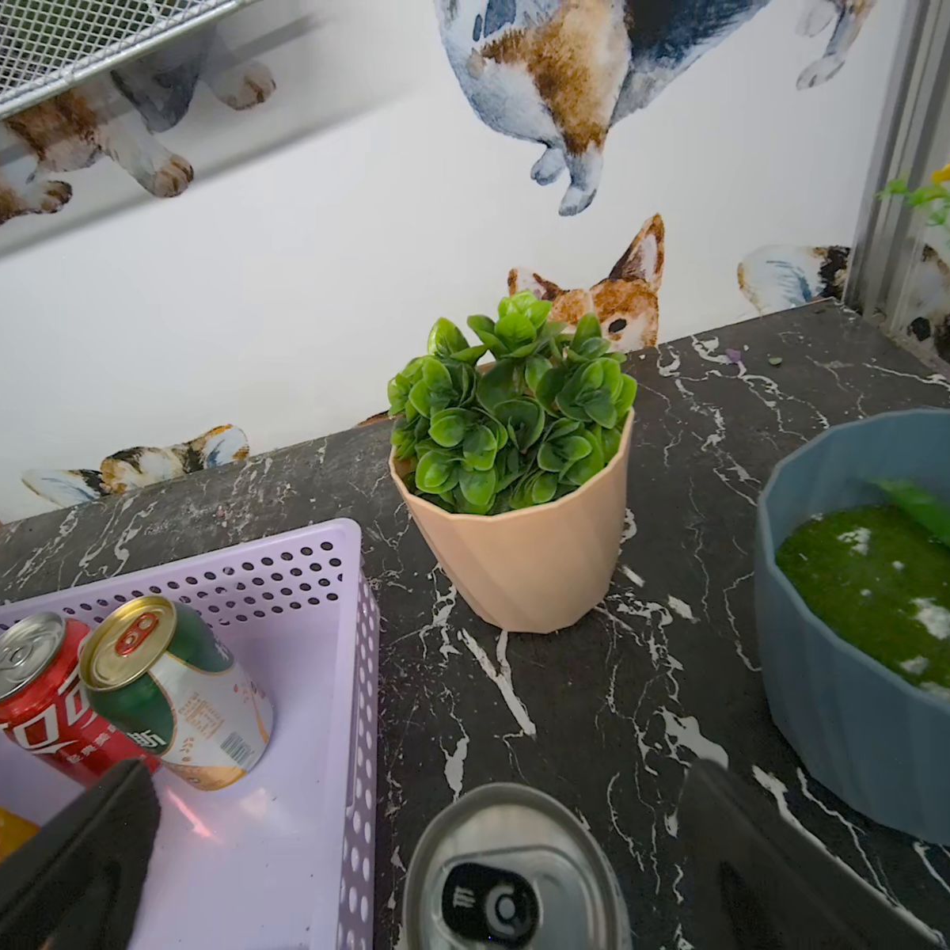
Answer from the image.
[request] Quick one: in the hand's frame, is the lilac basket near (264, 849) up or down from the tool line, and how far?
[reply] 22.3 centimetres down.
[request] For the green can near (164, 681), what's the left/right correction for the gripper?
[reply] 13.3 centimetres left.
[request] How much does the wrist need to advance for the fingertips to be even with the green can near (164, 681)?
[reply] Roughly 14.0 centimetres.
[request] Need the left-right offset of the red can near (26, 687) wrt the fingertips.
[reply] 21.4 centimetres left.
[request] What's the approach-axis offset to the lilac basket from the fingertips?
[reply] Roughly 12.1 centimetres.
